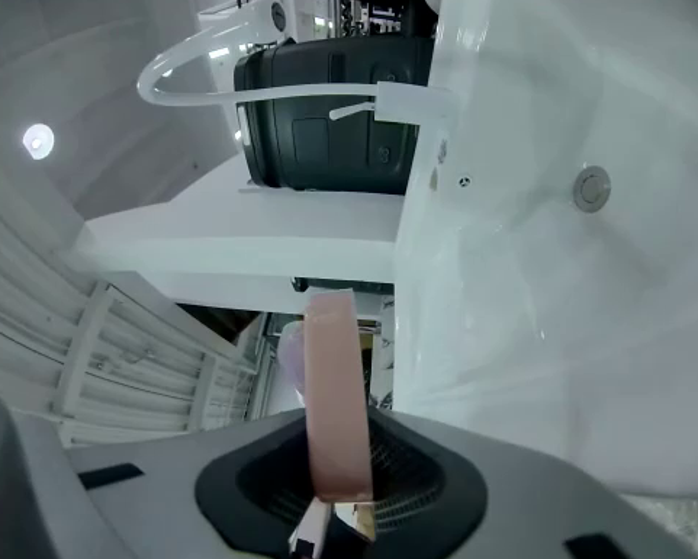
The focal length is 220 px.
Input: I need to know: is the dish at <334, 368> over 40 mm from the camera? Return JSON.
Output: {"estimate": true}
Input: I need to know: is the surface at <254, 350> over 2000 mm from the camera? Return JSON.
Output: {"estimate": true}
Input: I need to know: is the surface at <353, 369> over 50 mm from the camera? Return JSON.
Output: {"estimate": true}
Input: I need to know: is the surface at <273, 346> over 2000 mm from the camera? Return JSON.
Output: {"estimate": true}
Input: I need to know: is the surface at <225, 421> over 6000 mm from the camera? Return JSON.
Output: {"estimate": false}
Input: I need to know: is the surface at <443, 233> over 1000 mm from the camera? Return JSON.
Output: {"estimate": false}
